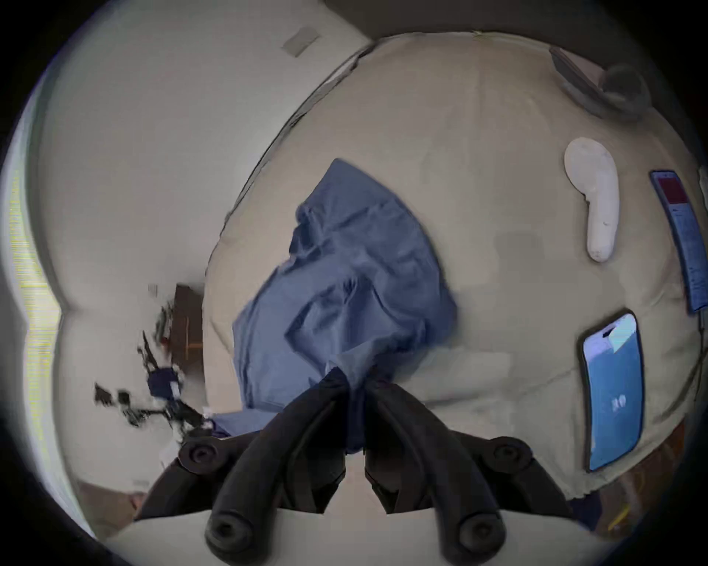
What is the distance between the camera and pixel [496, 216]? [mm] 190 millimetres
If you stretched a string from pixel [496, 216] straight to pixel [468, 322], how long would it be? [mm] 121 millimetres
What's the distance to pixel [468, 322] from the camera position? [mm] 196 millimetres
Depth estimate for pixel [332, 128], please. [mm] 491 millimetres
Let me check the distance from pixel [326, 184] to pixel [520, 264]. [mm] 367 millimetres
